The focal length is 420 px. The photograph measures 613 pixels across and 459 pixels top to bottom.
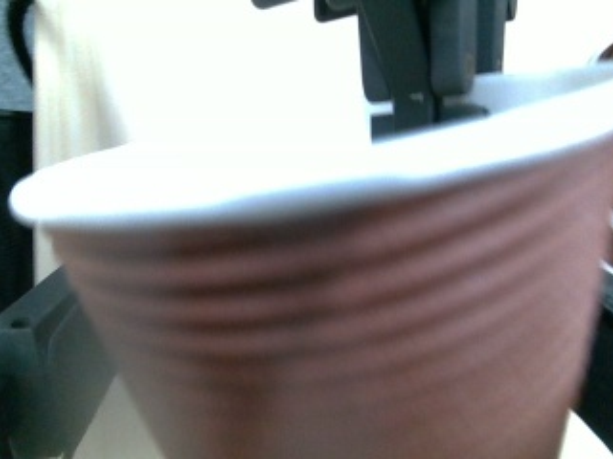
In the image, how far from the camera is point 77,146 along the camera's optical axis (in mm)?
201

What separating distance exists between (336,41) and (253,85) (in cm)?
7.8

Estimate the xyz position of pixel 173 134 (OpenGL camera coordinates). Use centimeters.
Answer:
(-7.2, 5.1, -22.1)

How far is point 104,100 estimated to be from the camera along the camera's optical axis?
0.216m

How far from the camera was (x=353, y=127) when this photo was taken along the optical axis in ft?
0.869

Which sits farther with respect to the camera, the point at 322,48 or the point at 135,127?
the point at 322,48

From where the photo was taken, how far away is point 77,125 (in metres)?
0.205

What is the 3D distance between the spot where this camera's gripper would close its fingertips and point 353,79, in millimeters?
202

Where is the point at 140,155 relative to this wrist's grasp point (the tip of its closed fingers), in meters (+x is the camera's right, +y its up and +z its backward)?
(-0.087, 0.044, -0.095)

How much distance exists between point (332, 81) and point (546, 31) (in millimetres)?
240

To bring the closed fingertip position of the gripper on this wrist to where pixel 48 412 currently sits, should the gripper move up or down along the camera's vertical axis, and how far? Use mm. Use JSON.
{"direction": "down", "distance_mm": 25}

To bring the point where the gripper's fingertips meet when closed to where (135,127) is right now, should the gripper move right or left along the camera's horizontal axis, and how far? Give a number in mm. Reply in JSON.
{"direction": "left", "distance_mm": 93}

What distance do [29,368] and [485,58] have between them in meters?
0.121

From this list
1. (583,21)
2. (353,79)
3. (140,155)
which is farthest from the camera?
(583,21)

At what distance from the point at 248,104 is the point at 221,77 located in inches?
0.95

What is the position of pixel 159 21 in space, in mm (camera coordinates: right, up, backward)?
(-90, 128, -250)

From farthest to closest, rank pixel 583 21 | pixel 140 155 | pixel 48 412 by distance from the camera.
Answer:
pixel 583 21 > pixel 140 155 > pixel 48 412

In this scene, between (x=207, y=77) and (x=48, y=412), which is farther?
(x=207, y=77)

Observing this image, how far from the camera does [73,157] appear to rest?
19.8 cm

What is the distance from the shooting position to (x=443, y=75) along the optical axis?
0.356 ft

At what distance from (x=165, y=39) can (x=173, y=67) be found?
0.073 ft

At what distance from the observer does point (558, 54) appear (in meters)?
0.374

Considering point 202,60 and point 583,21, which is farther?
point 583,21

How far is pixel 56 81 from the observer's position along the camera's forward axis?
0.212 metres

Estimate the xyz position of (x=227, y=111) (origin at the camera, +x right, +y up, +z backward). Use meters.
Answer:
(-0.046, 0.068, -0.239)

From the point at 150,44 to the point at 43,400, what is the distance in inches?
8.98

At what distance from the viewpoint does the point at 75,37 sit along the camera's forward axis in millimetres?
227
